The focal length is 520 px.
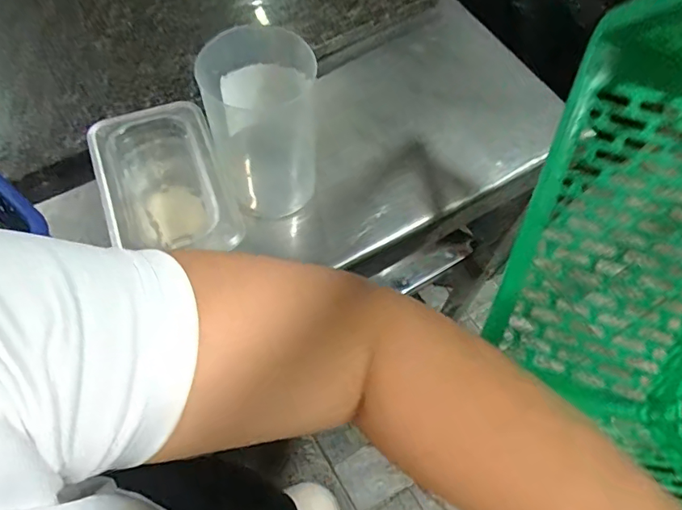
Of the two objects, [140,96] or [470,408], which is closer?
[470,408]

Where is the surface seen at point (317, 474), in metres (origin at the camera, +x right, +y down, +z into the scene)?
(-0.057, 0.541, 1.274)

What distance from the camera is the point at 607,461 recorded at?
0.211m

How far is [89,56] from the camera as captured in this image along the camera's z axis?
25.63 inches

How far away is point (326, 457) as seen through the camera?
128.8 centimetres

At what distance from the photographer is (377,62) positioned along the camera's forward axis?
70.1 cm

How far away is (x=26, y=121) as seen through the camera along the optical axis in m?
0.582

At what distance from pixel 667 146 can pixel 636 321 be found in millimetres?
151

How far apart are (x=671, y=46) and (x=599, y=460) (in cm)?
29.9

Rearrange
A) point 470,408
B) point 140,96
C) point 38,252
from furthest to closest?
point 140,96 → point 470,408 → point 38,252

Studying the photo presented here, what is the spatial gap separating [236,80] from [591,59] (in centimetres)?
31.3

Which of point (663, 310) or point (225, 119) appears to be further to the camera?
point (225, 119)

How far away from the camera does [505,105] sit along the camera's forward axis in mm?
667

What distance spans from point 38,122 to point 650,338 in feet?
2.165

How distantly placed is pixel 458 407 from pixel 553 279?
0.291 metres

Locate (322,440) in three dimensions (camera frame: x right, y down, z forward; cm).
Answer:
(-4.4, 45.2, 126.3)

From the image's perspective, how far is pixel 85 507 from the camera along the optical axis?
0.540 feet

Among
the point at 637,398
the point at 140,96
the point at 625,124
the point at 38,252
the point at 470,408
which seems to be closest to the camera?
the point at 38,252

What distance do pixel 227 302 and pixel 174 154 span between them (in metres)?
0.356

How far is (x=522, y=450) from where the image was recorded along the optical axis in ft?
0.700

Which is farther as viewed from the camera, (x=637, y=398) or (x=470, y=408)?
(x=637, y=398)

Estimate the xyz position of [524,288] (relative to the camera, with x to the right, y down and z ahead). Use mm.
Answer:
(169, 31, 479)

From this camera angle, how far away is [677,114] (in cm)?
41.1
